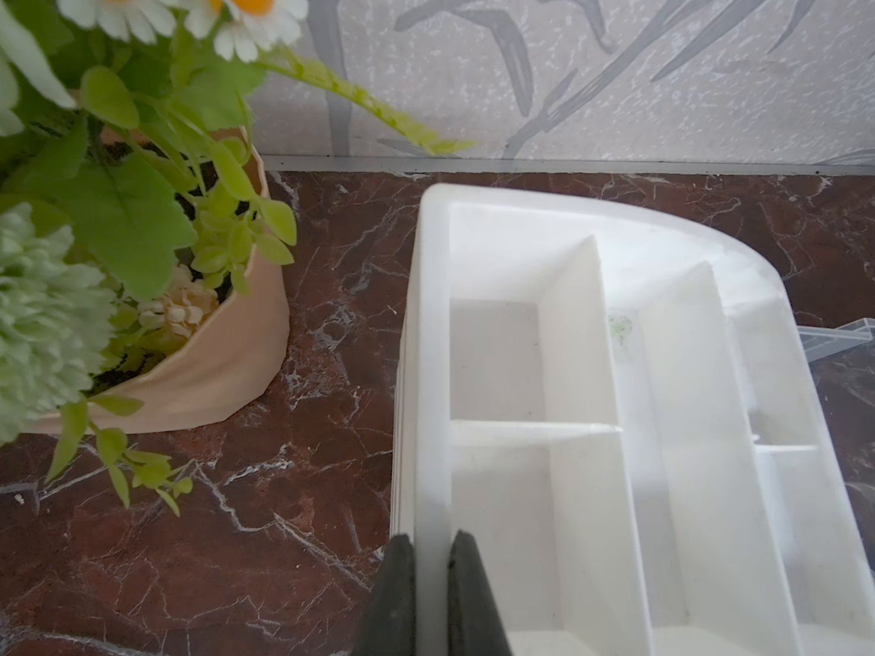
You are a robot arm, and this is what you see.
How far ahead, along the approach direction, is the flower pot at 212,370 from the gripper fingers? 4.8 in
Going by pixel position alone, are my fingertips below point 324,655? no
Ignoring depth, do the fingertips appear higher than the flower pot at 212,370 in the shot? no
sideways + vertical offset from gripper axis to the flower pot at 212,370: left by 4.8 in; down by 1.1 in
